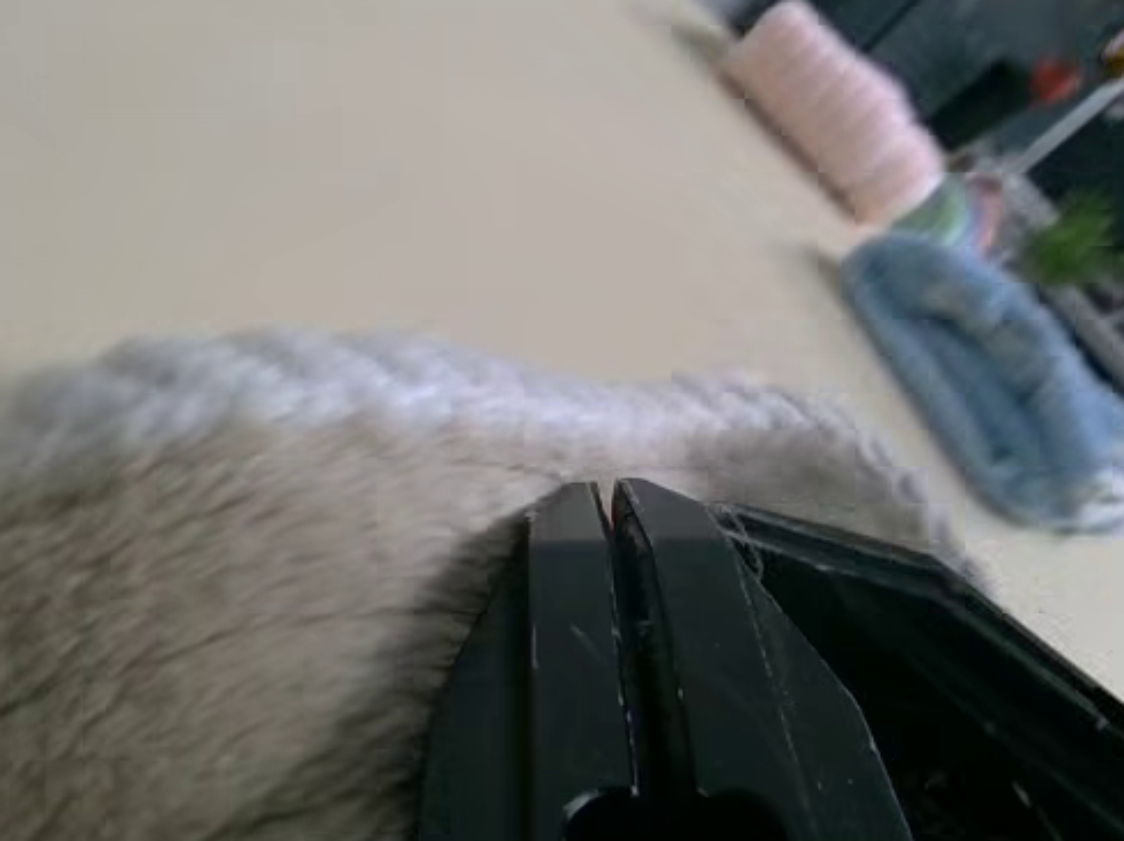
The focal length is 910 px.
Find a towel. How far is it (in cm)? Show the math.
Pixel: (1058, 451)
Edges: (871, 244), (1123, 521)
Size in the image = √((1123 - 871)² + (521 - 244)²) = 374 px
Physical size ≈ 15.6 cm
Distance = focal length · physical size / size in the image = 910 · 15.6 / 374 = 38.0 cm
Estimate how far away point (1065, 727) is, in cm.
9.3
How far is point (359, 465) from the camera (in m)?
0.084
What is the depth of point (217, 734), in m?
0.065
